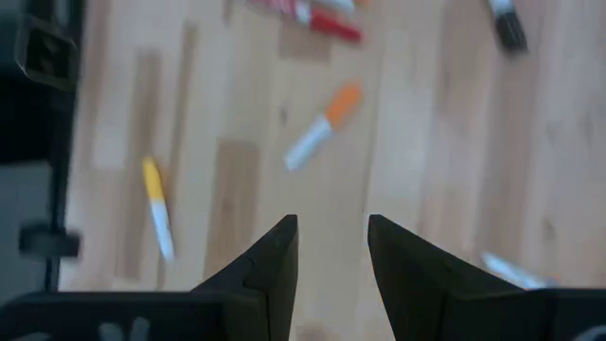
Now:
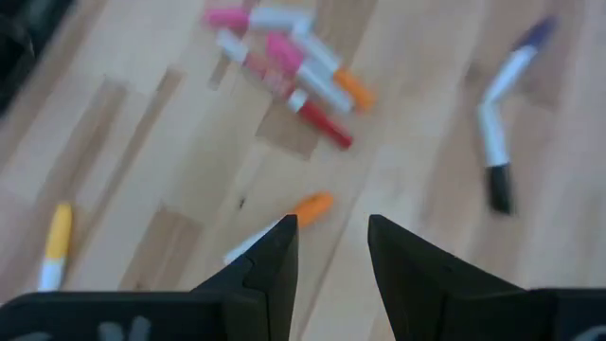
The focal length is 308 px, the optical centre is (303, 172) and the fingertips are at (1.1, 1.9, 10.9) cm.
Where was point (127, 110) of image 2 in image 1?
[165, 73]
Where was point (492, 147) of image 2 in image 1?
out of view
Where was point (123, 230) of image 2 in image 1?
[199, 166]
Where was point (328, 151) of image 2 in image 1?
[343, 49]
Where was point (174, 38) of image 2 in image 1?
out of view
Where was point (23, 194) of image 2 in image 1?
[114, 164]
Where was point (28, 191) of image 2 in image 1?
[117, 159]
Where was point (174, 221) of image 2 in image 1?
[235, 147]
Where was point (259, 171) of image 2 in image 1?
[291, 86]
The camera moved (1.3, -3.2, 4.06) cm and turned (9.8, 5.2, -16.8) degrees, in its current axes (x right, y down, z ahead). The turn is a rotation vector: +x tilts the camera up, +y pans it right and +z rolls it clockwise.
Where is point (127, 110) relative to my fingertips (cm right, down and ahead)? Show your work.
In image 1: (165, 73)
Lens distortion: small
Without the rotation = (165, 73) rotated by (-9.8, -5.2, 16.8) degrees = (166, 86)
Disparity in x = 166 − 127 = 39 px
Pixels from centre = 166 − 303 = -137 px
Depth = (focal length × move right − pixels from centre × move ahead) ÷ disparity = (308 × 1.3 − (-137) × 4.06) ÷ 39 = (400.4 − (-556.22)) ÷ 39 = 956.62 ÷ 39 = 24.5 cm
Right of the camera ≈ -14.2 cm
Down from the camera ≈ -5.0 cm
Offset = (right, down, depth) − fingertips = (-14.2, -5.0, 24.5) − (1.1, 1.9, 10.9) = (-15.3, -6.9, 13.6) cm
Between the fingers? no
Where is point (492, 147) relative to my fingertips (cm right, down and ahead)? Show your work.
In image 1: out of view, so can't triangulate
Estimated depth ≈ 22.9 cm
Right of the camera ≈ 14.2 cm
Down from the camera ≈ -1.9 cm
Offset = (right, down, depth) − fingertips = (14.2, -1.9, 22.9) − (1.1, 1.9, 10.9) = (13.1, -3.8, 12.0) cm
Between the fingers? no
